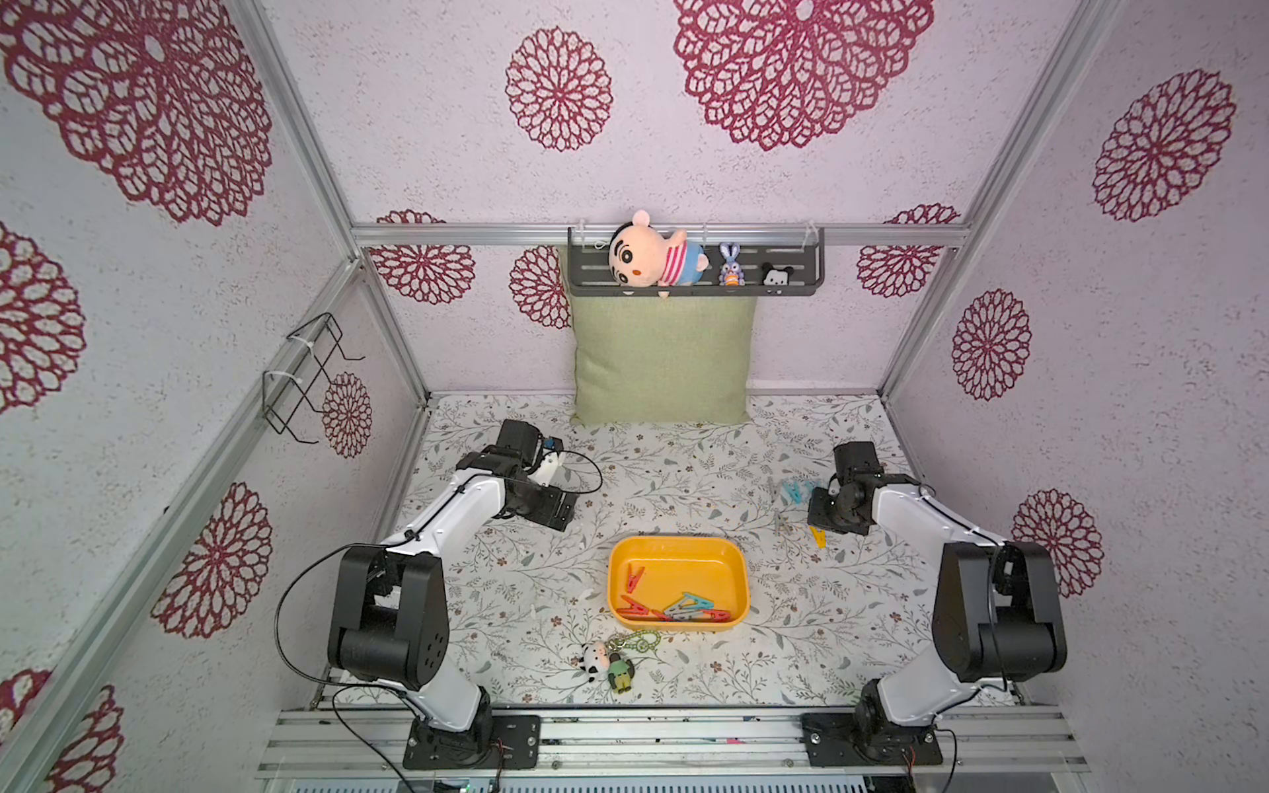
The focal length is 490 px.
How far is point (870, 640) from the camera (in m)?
0.859
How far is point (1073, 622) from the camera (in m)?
0.763
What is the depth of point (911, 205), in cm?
94.6
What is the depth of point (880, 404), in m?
1.240
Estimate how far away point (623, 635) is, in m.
0.856
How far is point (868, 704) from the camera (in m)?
0.680
